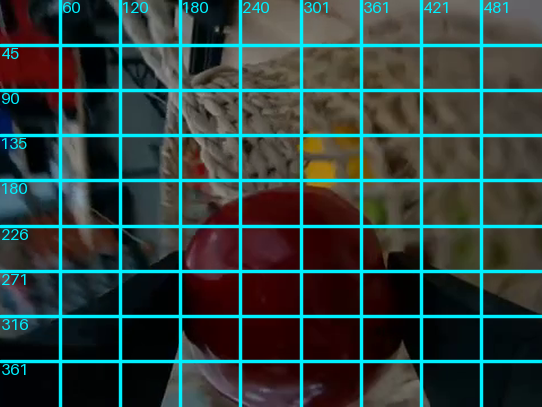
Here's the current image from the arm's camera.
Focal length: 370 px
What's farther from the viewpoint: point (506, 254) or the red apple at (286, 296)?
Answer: Point (506, 254).
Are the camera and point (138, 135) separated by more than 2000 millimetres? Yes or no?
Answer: Yes.
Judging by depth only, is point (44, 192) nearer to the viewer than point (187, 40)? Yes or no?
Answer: No.
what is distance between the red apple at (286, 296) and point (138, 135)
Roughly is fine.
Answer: 3555 millimetres.
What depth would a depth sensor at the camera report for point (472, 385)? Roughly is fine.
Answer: 71 millimetres.
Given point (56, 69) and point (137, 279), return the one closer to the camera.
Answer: Point (137, 279).
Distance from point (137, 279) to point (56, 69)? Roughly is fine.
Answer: 2303 millimetres.
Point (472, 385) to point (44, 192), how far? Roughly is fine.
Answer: 3587 millimetres.
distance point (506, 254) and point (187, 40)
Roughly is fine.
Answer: 627 millimetres.
